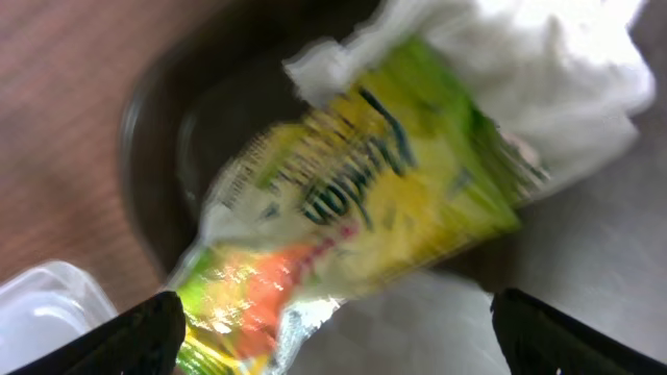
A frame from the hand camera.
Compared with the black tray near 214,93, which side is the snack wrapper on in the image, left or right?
right
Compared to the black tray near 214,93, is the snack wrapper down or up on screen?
down
